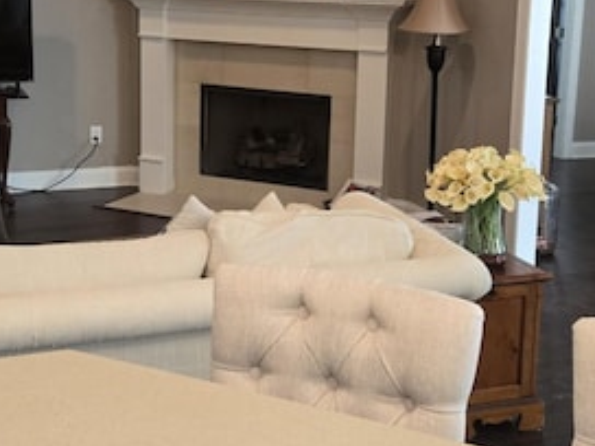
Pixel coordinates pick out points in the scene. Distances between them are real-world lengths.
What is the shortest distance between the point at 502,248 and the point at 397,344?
1.57 m

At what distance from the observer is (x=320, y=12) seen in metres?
5.60

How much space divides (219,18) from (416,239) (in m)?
3.49

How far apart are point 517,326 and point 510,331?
0.09 ft

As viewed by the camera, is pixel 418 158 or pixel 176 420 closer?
pixel 176 420

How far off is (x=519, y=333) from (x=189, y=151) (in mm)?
3645

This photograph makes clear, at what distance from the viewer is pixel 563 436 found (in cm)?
324

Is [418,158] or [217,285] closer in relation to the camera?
[217,285]

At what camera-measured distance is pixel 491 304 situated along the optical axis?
3.01 metres

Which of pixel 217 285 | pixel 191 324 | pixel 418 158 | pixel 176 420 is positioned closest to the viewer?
pixel 176 420

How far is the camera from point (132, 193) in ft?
20.9

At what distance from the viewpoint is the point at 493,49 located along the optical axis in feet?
15.7

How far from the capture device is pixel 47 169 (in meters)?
6.32

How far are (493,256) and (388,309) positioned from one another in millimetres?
1547

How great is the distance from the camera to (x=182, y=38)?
5.99 meters

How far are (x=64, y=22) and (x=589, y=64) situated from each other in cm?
446

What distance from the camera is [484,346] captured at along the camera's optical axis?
308 cm

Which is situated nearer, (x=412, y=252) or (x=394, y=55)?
(x=412, y=252)

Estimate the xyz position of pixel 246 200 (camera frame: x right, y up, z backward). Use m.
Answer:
(-0.35, 0.16, -6.22)

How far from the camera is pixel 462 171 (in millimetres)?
2837

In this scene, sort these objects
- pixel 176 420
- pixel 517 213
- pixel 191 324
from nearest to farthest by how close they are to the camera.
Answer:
pixel 176 420
pixel 191 324
pixel 517 213

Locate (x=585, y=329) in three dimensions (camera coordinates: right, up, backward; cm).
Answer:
(45, -16, -144)

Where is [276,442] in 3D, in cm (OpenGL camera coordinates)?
(-3, -31, -132)
